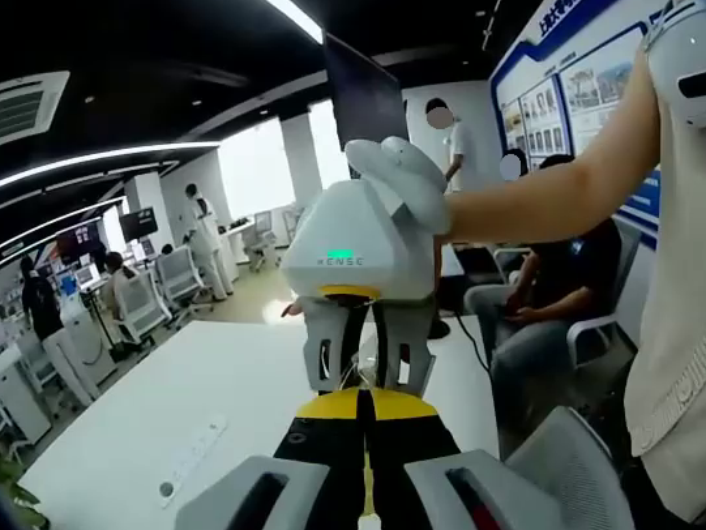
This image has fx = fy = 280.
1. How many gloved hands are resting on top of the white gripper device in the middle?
There is one gloved hand on it.
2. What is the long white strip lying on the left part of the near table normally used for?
Plugging in electrical devices
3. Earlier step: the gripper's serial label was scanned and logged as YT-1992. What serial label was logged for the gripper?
The gripper's serial label was logged as YT-1992.
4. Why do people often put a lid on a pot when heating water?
A lid keeps the heat in, so the water boils sooner.
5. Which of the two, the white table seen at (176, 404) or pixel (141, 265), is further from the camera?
pixel (141, 265)
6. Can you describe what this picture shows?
A gripper is held over a white table by a gloved hand in a busy office or lab, with people sitting and standing around the room.
